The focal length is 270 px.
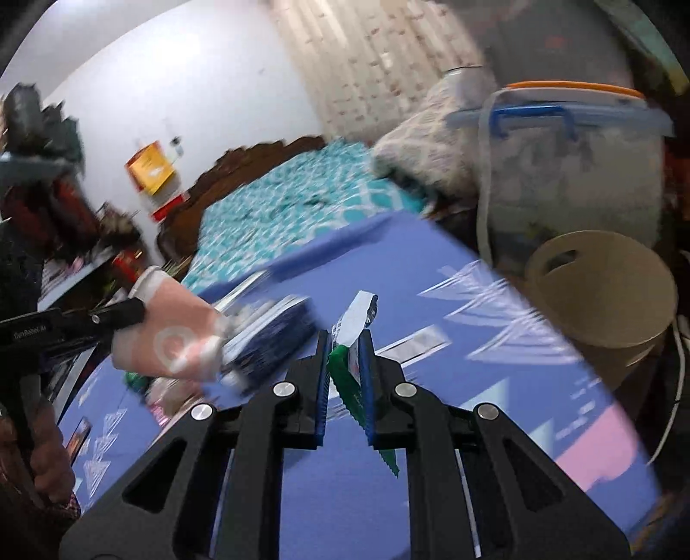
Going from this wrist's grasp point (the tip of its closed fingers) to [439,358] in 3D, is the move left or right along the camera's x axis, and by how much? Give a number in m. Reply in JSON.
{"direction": "right", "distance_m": 0.081}

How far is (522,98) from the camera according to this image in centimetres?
26.1

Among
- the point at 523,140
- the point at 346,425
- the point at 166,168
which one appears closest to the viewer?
the point at 346,425

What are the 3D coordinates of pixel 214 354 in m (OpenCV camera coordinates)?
(-0.101, 0.061, 0.183)

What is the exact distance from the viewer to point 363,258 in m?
0.479

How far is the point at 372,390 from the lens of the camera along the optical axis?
73 mm

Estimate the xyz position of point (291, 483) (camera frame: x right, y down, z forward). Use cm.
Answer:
(-4.2, 16.2, 15.8)

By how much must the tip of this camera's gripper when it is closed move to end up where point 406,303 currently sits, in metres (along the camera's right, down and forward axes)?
(0.071, -0.004, 0.179)

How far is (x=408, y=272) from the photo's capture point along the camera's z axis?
0.370 m

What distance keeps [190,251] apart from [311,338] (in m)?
2.181

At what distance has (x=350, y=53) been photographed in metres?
1.303

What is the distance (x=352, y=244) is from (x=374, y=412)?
0.480 metres

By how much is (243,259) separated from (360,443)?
0.825 metres

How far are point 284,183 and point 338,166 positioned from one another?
491 millimetres

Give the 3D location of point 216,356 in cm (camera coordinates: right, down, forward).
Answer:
(-10.1, 6.2, 18.3)

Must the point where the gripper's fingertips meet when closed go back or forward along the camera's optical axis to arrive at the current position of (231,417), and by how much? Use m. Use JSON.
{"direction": "back", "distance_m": 0.062}

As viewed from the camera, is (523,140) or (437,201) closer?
(523,140)

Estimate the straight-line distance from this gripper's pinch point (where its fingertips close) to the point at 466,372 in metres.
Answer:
0.122

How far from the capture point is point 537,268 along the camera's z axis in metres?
0.281

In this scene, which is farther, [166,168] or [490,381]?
[166,168]

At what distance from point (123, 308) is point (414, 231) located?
1.495 feet

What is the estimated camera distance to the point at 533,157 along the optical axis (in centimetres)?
32.8

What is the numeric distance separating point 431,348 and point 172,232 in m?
2.372

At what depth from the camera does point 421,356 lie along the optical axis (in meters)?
0.227

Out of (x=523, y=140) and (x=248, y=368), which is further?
(x=523, y=140)

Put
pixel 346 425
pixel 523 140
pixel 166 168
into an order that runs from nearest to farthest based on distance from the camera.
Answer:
pixel 346 425, pixel 523 140, pixel 166 168

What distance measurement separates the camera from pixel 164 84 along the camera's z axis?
1.492 m
